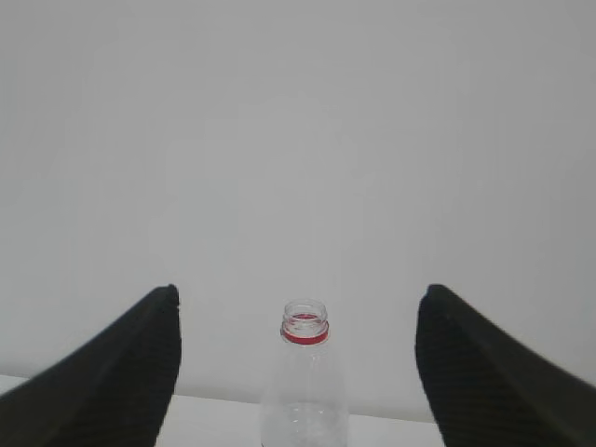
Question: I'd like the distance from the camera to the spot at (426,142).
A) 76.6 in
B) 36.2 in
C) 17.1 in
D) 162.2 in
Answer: C)

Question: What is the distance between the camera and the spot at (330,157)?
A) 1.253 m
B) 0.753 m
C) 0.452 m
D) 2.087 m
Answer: C)

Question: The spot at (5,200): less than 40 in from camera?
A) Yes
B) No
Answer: A)

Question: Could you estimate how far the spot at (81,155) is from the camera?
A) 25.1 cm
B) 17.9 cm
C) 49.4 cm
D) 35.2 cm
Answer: C)

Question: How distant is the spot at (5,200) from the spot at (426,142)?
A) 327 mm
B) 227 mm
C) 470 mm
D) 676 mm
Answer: C)

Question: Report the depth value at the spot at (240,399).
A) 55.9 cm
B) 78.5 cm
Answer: A)

